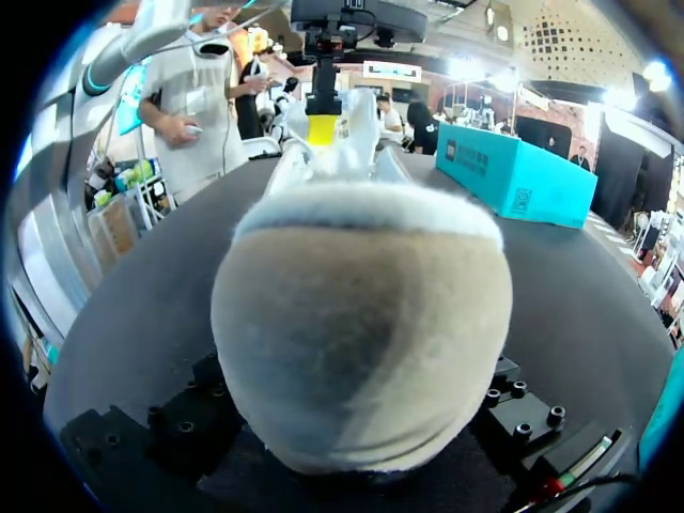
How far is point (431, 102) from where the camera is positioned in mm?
3781

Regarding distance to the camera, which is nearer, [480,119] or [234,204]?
[234,204]

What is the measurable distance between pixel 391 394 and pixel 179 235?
37.0 centimetres

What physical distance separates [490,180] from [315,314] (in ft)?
1.401

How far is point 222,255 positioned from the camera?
0.734ft

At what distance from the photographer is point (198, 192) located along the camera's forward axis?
0.440 m

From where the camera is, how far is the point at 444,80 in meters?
3.339

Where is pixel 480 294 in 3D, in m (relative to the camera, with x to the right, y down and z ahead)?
(0.027, 0.007, 0.044)

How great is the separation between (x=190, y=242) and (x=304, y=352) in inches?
12.16

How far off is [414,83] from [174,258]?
5326 millimetres

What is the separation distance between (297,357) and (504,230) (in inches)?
13.76

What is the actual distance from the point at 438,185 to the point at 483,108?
13.943ft

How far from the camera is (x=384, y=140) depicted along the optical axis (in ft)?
7.305

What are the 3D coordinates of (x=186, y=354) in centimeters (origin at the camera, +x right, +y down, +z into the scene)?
(-12.7, 6.8, 12.2)

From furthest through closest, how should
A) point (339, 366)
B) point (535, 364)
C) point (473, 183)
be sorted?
point (473, 183) → point (535, 364) → point (339, 366)

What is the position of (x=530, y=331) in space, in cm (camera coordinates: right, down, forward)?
(14.7, 5.8, 14.2)

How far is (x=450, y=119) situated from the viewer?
3653mm

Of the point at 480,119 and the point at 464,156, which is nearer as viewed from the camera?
the point at 464,156

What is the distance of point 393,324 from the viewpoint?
0.041m

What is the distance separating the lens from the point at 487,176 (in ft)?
1.140

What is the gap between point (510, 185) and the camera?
0.291 metres

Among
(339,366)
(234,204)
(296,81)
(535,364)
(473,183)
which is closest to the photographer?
(339,366)

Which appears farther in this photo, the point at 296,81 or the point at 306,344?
the point at 296,81
